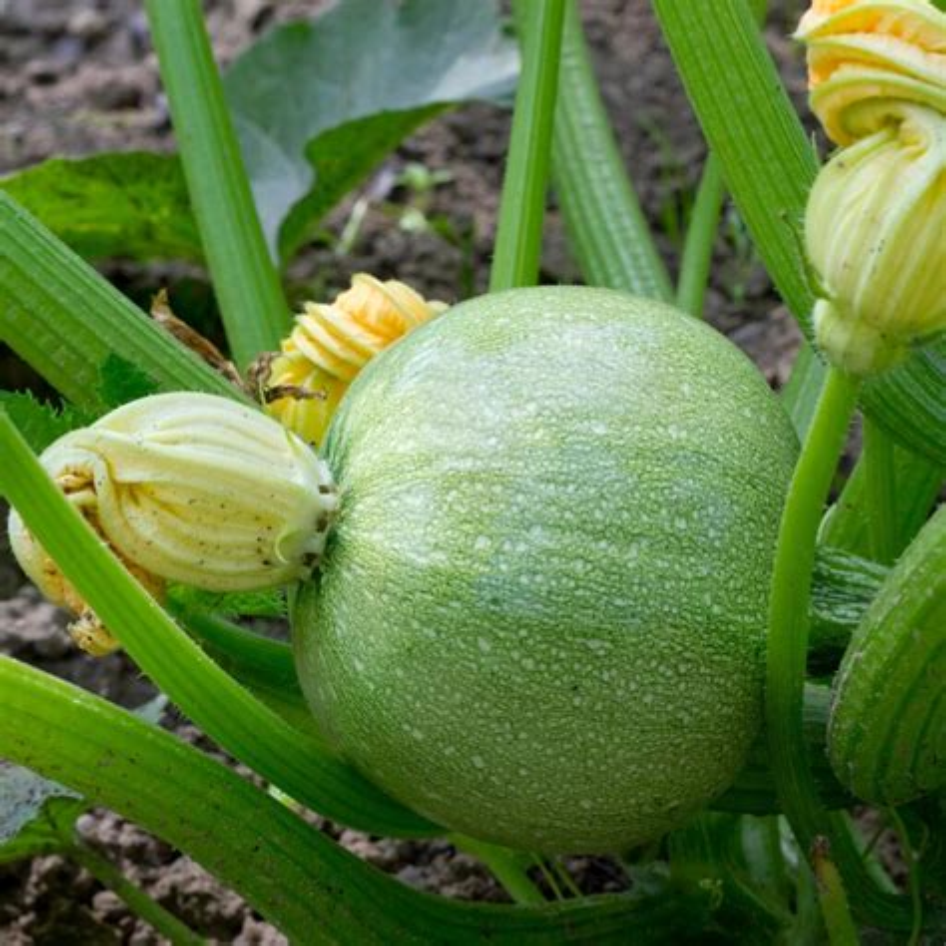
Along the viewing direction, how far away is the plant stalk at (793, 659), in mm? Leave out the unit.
598
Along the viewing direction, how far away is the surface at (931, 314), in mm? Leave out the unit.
533
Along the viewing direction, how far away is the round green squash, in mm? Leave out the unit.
598
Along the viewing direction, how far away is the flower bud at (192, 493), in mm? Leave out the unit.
602
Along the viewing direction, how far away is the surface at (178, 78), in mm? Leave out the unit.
777
